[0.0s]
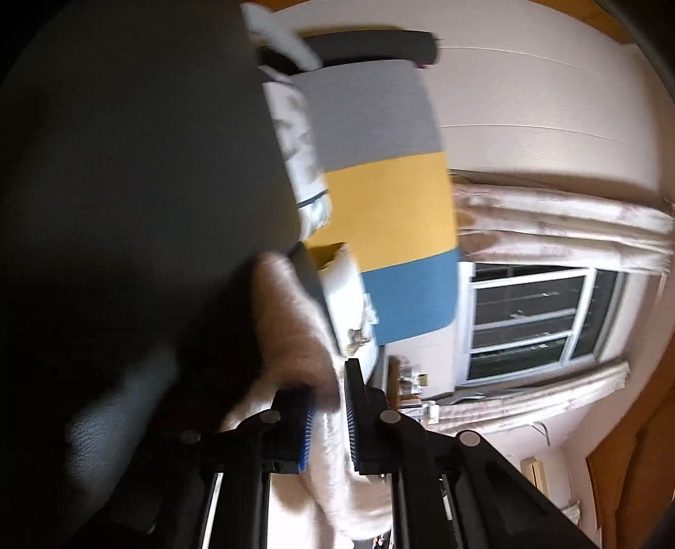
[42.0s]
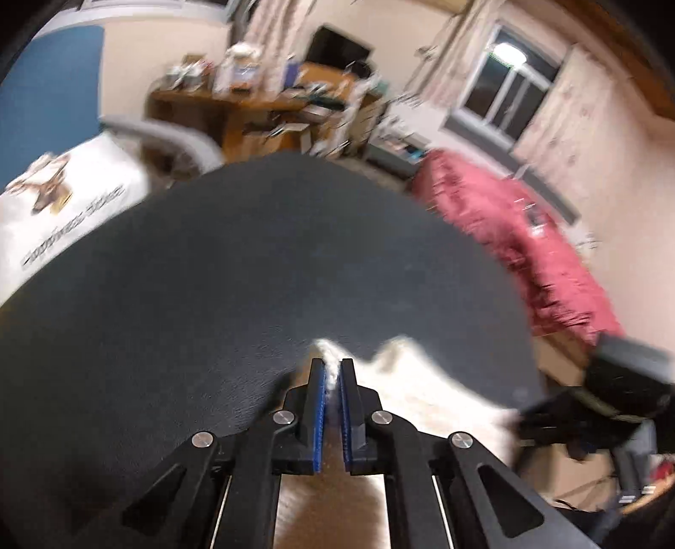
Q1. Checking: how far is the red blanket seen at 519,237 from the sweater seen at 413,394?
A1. around 89.5 centimeters

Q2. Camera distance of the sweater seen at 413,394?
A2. around 15.8 centimeters

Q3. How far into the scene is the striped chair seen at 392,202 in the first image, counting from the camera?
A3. around 85.0 centimeters

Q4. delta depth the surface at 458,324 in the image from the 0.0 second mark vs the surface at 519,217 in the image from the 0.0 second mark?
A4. around 49.8 centimeters

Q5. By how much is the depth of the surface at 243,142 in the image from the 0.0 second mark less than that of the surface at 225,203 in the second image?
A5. 7.5 centimeters

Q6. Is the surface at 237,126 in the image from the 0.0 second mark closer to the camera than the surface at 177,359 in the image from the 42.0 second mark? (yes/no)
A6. no

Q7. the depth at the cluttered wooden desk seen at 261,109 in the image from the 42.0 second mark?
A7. around 78.9 centimeters

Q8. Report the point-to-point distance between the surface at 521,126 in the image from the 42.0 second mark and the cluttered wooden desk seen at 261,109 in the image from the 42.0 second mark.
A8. around 268.5 centimeters

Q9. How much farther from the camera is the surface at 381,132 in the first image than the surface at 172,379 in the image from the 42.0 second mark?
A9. 62.3 centimeters

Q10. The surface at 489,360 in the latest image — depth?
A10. around 26.0 centimeters

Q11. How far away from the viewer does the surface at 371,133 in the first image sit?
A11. around 76.0 centimeters

